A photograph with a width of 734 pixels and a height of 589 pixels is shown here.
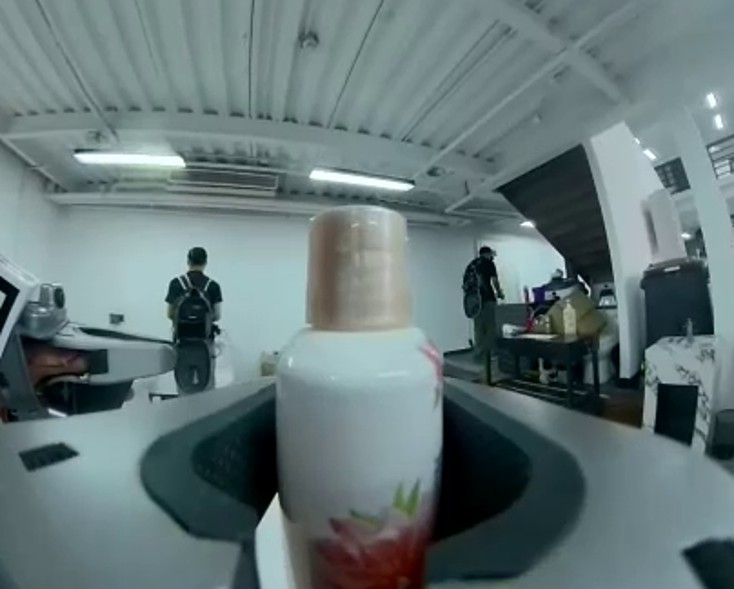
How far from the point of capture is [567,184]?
2.839 meters

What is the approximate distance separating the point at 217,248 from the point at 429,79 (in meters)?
3.193

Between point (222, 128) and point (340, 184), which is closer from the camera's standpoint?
point (222, 128)

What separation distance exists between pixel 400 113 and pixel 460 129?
26.84 inches

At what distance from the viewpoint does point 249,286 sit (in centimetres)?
350.7

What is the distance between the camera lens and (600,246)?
328.1 centimetres

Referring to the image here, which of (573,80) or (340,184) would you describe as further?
(340,184)

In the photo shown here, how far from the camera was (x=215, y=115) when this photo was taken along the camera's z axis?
1.850 m

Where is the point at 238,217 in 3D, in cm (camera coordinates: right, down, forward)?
(-176.9, -100.8, 344.9)

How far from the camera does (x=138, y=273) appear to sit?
9.694 ft

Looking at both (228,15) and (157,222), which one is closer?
(228,15)

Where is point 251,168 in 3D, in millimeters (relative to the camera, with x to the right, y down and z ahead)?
(-1235, -1295, 2554)

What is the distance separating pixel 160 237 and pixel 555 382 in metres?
4.850

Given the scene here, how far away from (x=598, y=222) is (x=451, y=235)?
238.1 cm

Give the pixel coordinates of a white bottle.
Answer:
(360, 468)

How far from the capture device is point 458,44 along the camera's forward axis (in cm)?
129.3

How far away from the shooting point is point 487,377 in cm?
272.1

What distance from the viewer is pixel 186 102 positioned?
1663mm
